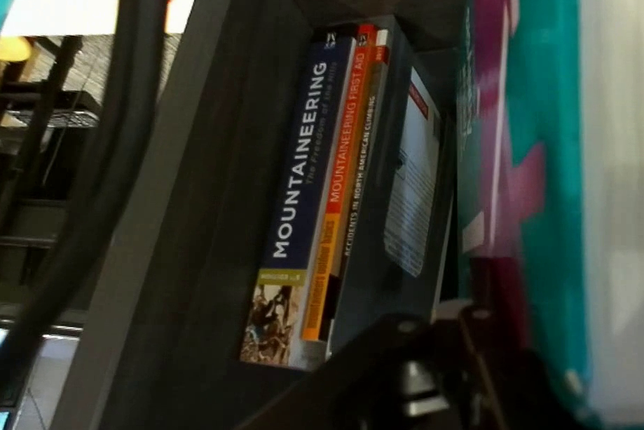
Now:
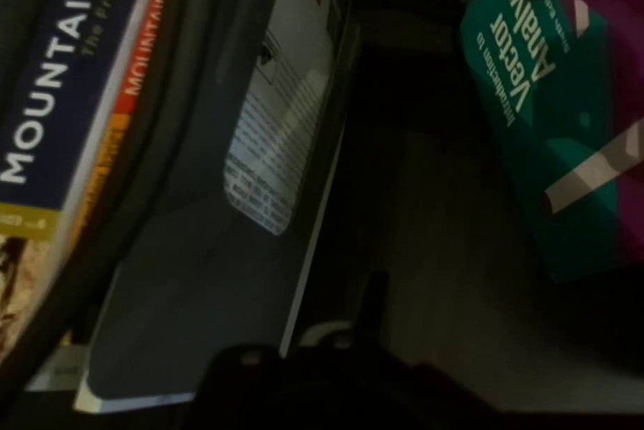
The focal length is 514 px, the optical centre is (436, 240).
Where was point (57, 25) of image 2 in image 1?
[292, 169]
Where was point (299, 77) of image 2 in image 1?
[420, 171]
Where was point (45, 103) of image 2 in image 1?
[291, 213]
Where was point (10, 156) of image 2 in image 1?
[277, 243]
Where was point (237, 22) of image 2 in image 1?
[384, 149]
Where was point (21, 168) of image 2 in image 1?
[283, 249]
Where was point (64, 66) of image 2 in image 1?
[298, 192]
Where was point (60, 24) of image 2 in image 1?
[293, 169]
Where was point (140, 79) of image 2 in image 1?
[337, 192]
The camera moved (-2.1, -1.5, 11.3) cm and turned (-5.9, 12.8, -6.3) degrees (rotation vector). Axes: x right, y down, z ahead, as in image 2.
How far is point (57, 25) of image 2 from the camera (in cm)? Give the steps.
In image 1: (292, 169)
Lens distortion: small
With the camera's turn undone = (292, 169) rotated by (5.9, -12.8, 6.3) degrees = (166, 80)
Parallax in x = 166 - 57 = 109 px
Pixels from centre = 166 - 436 = -270 px
Depth = (focal length * move right - pixels from centre * move ahead) / parallax = (514 * (-2.1) - (-270) * 11.3) / 109 = (-1079.4 - (-3051)) / 109 = 1971.6 / 109 = 18.1 cm
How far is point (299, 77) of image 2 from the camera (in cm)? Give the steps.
In image 1: (420, 171)
Lens distortion: small
With the camera's turn undone = (420, 171) rotated by (5.9, -12.8, 6.3) degrees = (312, 105)
Parallax in y = 105 - 77 = 28 px
Pixels from centre = 105 - 240 = -135 px
Depth = (focal length * move down - pixels from centre * move ahead) / parallax = (514 * (-1.5) - (-135) * 11.3) / 28 = (-771 - (-1525.5)) / 28 = 754.5 / 28 = 26.9 cm
